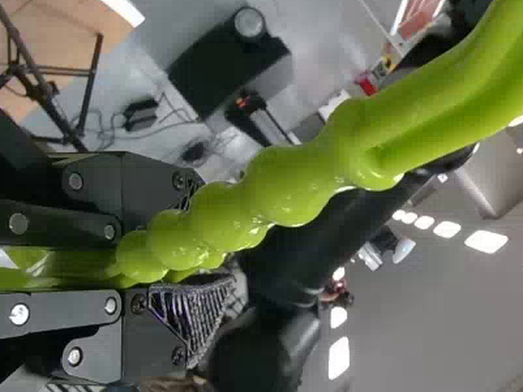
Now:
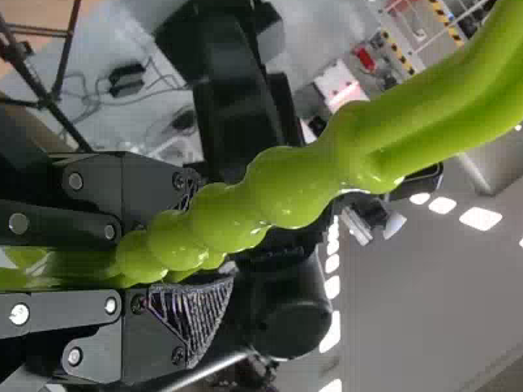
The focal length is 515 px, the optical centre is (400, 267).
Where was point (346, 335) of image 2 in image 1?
[354, 360]
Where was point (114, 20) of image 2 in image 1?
[131, 58]
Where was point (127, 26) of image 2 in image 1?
[142, 64]
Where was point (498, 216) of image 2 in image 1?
[504, 239]
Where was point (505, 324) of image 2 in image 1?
[516, 346]
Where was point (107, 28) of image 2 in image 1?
[124, 66]
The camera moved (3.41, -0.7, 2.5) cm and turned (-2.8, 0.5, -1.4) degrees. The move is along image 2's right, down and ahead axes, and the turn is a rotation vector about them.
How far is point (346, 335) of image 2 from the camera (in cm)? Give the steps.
Match in image 1: (354, 360)
Lens distortion: small
Corrected for the turn = (354, 360) rotated by (2.8, -0.5, 1.4) degrees = (348, 333)
Disparity in x = 348 - 346 = 2 px, too small to triangulate
Depth ≈ 508.9 cm
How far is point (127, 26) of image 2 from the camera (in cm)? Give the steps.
Match in image 1: (142, 64)
Lens distortion: small
Corrected for the turn = (142, 64) rotated by (2.8, -0.5, 1.4) degrees = (136, 27)
Disparity in x = 136 - 127 = 9 px, too small to triangulate
Depth ≈ 243.7 cm
